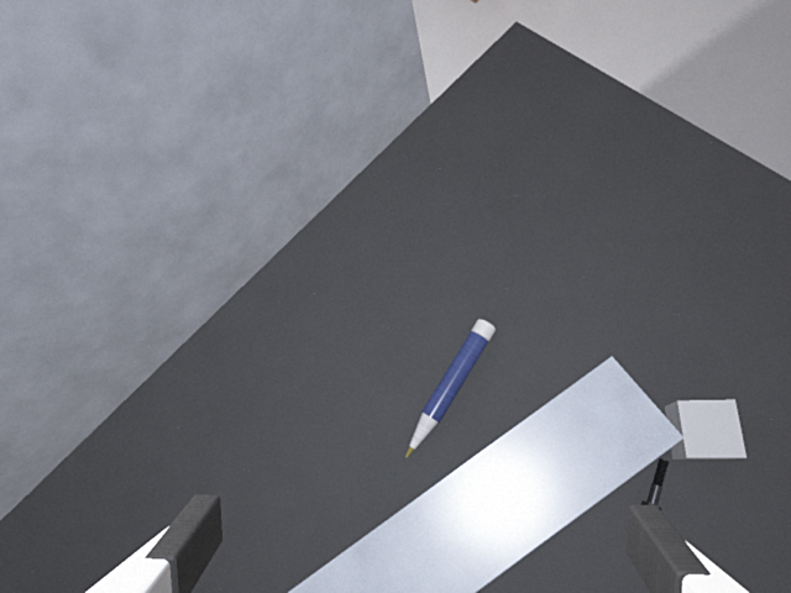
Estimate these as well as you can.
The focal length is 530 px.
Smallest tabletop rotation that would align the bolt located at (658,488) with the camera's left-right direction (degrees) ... 67°
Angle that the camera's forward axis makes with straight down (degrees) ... 22°
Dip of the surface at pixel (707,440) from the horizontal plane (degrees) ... 0°
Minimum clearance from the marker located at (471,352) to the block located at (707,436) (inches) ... 6 inches
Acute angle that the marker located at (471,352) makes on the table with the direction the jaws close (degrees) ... 58°
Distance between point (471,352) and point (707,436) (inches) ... 7 inches
